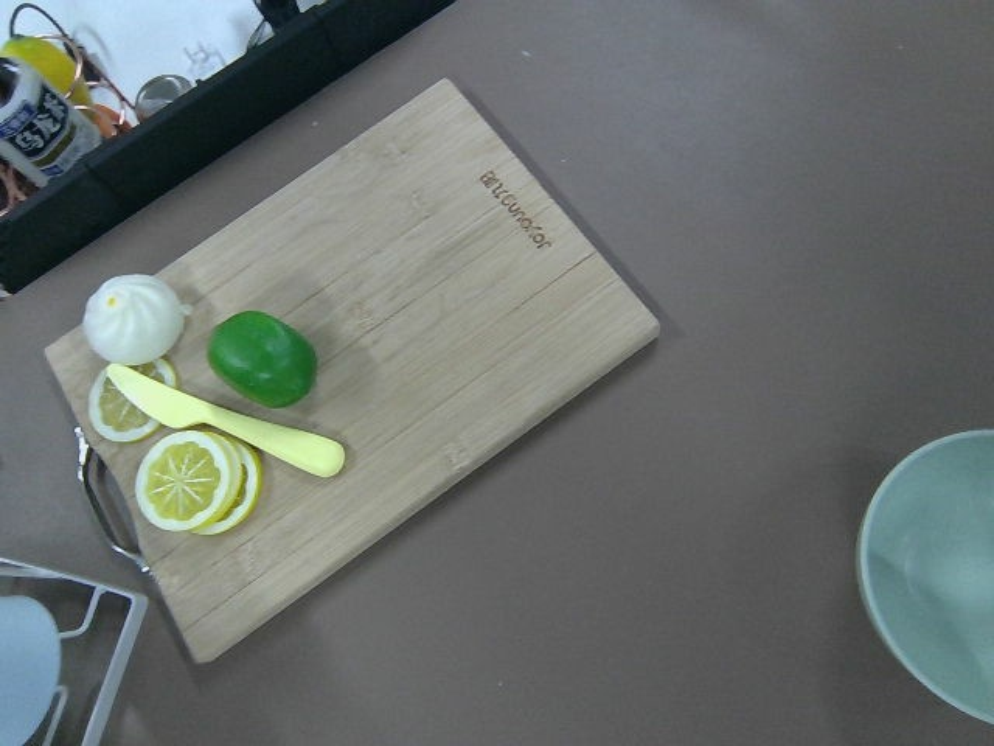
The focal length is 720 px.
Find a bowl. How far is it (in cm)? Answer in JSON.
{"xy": [926, 532], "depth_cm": 38.9}
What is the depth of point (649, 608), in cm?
39.8
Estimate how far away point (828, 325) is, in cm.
43.4
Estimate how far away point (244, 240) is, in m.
0.486
